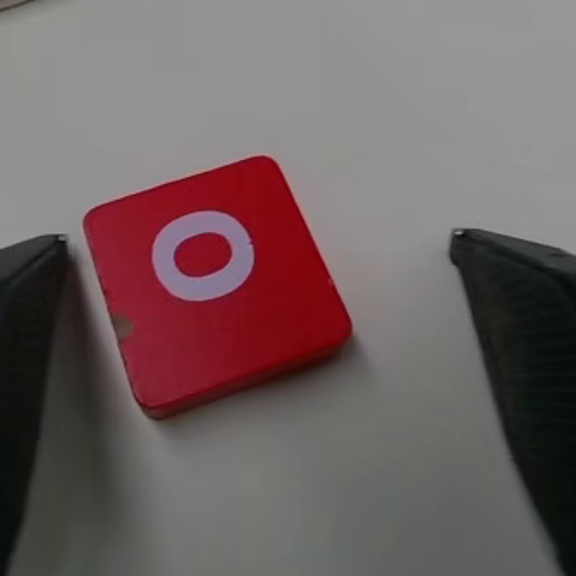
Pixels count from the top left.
I'd like to know the width of the red block seen at (224,300).

The red block seen at (224,300): about 3.2cm.

How far back from the lens is the red block seen at (224,300)?

Roughly 9.9cm.

